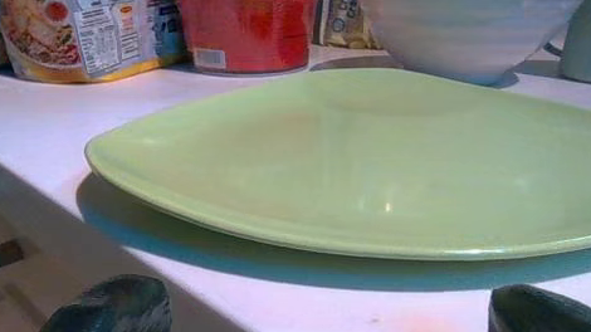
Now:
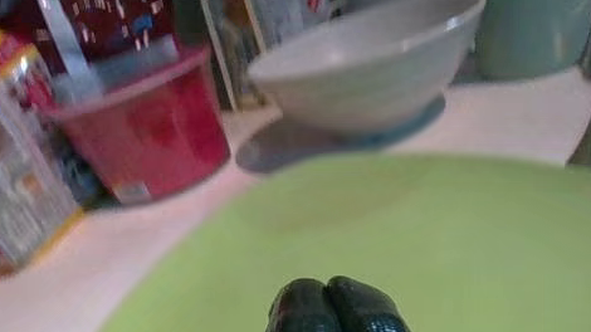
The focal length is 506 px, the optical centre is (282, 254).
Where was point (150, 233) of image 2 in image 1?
[217, 90]
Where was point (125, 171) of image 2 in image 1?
[212, 36]
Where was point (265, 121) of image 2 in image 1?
[344, 57]
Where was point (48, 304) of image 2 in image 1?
[110, 106]
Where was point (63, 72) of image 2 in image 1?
out of view
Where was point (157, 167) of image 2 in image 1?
[243, 42]
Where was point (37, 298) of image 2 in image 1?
[100, 101]
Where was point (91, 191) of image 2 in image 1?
[171, 52]
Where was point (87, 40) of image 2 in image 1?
out of view
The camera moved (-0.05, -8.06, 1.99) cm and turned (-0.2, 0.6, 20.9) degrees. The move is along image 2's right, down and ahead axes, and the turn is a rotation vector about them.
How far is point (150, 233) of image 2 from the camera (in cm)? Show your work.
In image 1: (217, 90)
Lens distortion: small
Without the rotation = (217, 90) rotated by (0.2, -0.6, -20.9) degrees = (157, 123)
Shift in y = 123 − 233 = -110 px
Pixels from centre = 123 − 254 = -131 px
Depth = (focal length × move down − pixels from centre × move ahead) / shift = (506 × (-8.06) − (-131) × 1.99) / (-110) = (-4078.36 − (-260.69)) / (-110) = -3817.67 / (-110) = 34.7 cm
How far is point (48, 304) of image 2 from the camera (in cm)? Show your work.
In image 1: (110, 106)
Lens distortion: small
Without the rotation = (110, 106) rotated by (0.2, -0.6, -20.9) degrees = (62, 176)
Shift in y = 176 − 304 = -128 px
Pixels from centre = 176 − 254 = -78 px
Depth = (focal length × move down − pixels from centre × move ahead) / shift = (506 × (-8.06) − (-78) × 1.99) / (-128) = (-4078.36 − (-155.22)) / (-128) = -3923.14 / (-128) = 30.6 cm
